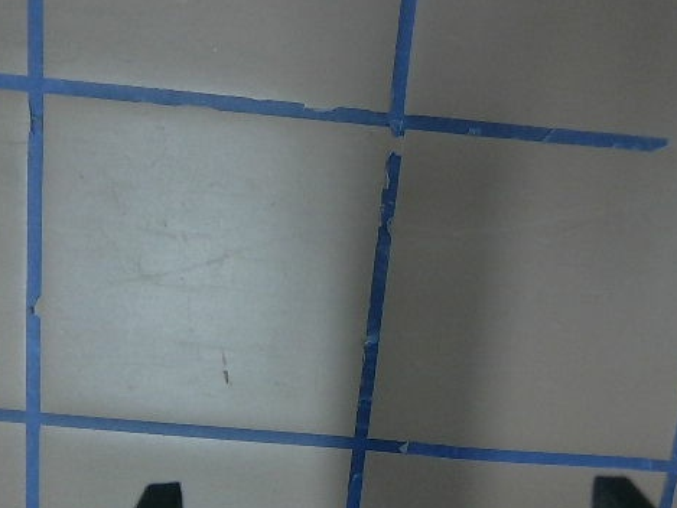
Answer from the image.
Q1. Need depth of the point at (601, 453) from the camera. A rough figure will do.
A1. Around 52 cm

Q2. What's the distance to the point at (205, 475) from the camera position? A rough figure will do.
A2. Around 51 cm

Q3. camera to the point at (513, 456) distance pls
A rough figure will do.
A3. Around 51 cm

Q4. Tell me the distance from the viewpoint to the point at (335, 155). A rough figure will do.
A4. Around 46 cm

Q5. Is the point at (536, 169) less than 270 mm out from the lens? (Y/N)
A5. N

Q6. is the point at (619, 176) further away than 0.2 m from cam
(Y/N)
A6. Y

